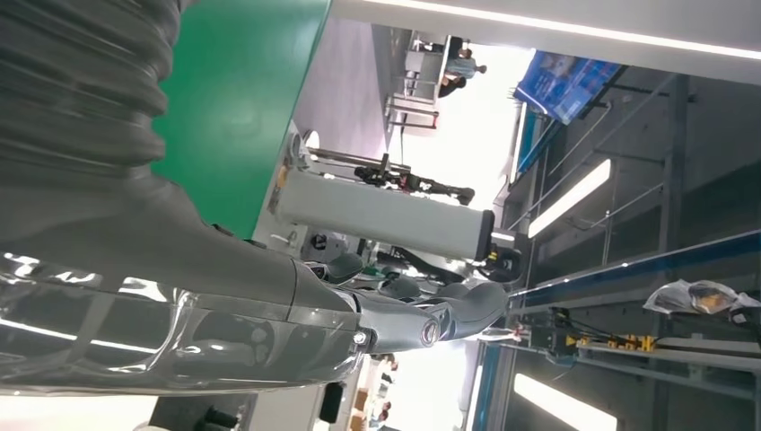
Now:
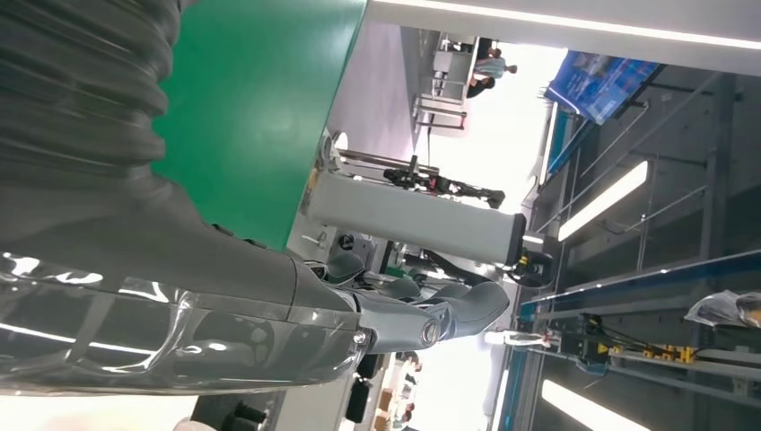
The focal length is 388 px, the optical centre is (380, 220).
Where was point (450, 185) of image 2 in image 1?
[421, 183]
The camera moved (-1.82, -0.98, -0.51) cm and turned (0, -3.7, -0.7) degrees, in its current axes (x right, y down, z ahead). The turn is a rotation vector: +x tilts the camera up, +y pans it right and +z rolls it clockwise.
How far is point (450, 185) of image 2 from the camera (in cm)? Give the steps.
Match in image 1: (421, 183)
Lens distortion: small
Corrected for the turn = (421, 183) rotated by (0, 3.7, 0.7) degrees = (447, 183)
Shift in x = 447 - 450 = -3 px, too small to triangulate
Depth ≈ 202.3 cm
